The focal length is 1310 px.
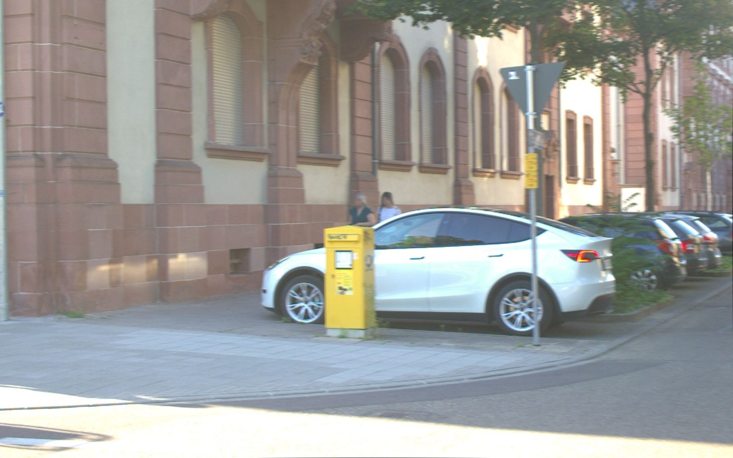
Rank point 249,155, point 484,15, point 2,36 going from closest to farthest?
1. point 2,36
2. point 484,15
3. point 249,155

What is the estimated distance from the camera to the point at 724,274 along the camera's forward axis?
96.9ft

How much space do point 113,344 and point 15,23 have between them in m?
5.18

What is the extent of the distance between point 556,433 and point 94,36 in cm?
1066

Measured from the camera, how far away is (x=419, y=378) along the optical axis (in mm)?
12035

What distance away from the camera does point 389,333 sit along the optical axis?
51.4ft

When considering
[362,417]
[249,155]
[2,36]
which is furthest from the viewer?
[249,155]

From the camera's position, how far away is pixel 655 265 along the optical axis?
791 inches

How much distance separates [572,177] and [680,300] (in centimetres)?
2329

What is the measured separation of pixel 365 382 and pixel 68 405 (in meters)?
2.65

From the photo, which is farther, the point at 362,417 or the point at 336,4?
the point at 336,4

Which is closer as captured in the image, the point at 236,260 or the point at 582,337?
the point at 582,337

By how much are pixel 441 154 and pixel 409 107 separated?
2646mm

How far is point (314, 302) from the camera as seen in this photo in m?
17.3

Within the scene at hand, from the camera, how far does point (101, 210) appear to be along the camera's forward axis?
57.4ft

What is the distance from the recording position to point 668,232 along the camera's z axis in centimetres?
2285

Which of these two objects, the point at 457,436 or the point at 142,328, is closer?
the point at 457,436

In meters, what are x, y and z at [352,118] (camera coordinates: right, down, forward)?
(-0.24, -2.12, 26.40)

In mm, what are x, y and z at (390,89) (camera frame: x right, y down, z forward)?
(580, -2939, 28614)

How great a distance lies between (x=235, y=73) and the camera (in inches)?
877

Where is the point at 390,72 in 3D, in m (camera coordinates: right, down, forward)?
(0.59, -3.31, 28.66)

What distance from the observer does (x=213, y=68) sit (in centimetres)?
2109

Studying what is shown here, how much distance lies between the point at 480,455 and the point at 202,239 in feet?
40.9
